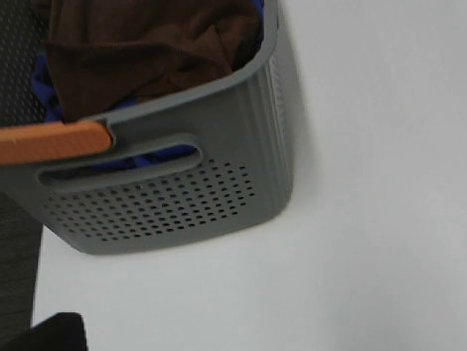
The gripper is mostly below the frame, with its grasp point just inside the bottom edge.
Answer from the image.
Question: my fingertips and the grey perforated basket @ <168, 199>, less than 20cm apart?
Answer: No.

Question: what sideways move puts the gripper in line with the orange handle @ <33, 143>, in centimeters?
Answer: Left: 15.6cm.

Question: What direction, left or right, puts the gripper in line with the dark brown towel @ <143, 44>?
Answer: Left.

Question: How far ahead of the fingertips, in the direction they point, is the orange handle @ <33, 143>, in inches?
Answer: About 8.3in.

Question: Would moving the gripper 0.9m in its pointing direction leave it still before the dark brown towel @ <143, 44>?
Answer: No.

